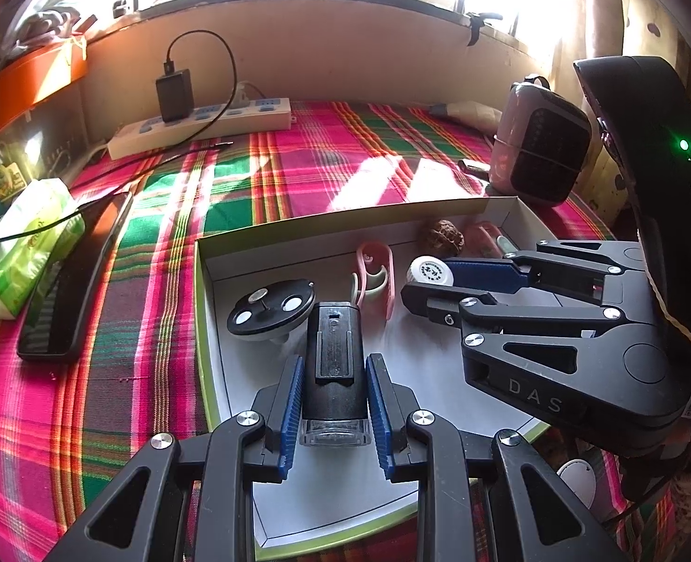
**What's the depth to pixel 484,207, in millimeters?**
199 millimeters.

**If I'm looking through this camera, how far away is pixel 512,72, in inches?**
16.1 inches.

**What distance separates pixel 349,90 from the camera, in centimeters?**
42.0 centimeters.

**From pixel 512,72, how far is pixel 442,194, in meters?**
0.467 meters.

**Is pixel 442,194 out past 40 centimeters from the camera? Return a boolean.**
False

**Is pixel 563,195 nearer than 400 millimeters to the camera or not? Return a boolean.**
True

